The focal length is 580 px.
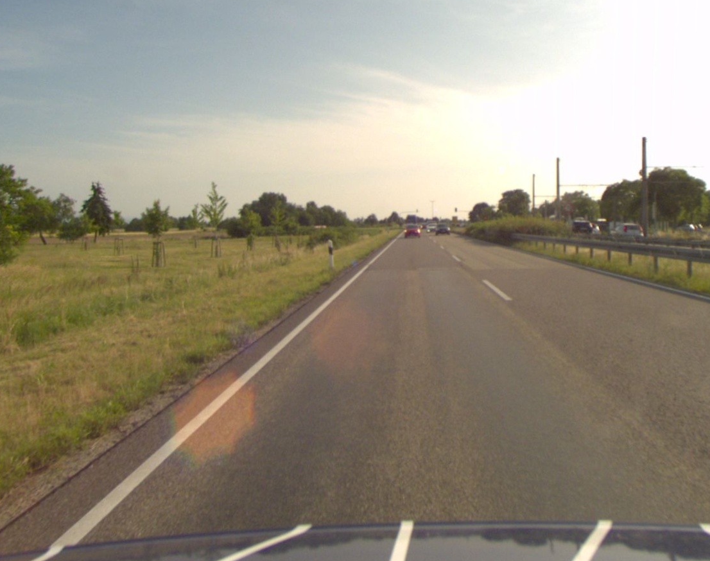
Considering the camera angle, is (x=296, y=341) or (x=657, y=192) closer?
(x=296, y=341)

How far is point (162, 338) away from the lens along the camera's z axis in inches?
370

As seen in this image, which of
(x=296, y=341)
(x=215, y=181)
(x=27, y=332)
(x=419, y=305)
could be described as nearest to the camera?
(x=296, y=341)

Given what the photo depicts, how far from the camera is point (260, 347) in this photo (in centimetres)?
873

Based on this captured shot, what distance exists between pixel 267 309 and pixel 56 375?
5.38 meters

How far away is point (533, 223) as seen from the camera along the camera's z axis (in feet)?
121

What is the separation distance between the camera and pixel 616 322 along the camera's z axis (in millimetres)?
9014

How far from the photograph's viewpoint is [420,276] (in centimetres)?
1796

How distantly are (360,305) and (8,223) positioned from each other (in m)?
17.6

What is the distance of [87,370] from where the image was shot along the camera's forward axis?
24.7 feet

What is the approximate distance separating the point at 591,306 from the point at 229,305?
24.5ft

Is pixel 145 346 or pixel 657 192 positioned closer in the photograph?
pixel 145 346

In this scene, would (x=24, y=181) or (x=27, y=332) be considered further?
(x=24, y=181)

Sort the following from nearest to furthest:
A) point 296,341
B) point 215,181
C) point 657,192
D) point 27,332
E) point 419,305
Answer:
point 296,341, point 419,305, point 27,332, point 215,181, point 657,192

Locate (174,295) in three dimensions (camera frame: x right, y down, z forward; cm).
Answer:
(-502, 37, 1753)

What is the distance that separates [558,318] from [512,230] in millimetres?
28516

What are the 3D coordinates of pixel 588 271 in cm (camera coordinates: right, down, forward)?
(732, -28, 1738)

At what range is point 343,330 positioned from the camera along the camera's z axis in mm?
9426

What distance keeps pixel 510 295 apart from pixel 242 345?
6516mm

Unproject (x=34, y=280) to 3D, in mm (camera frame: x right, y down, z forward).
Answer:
(-11647, -94, 23006)

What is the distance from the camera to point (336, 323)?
1008cm

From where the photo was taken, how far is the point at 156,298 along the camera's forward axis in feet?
54.3

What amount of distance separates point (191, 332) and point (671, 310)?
8.35m
